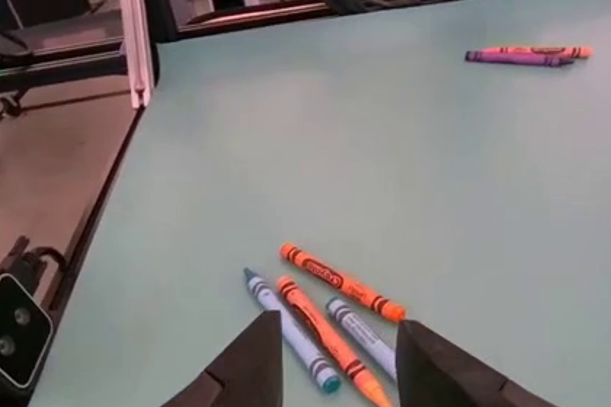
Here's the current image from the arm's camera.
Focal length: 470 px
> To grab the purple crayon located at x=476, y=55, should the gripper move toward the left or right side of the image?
Right
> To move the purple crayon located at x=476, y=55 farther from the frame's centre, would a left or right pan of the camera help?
Left
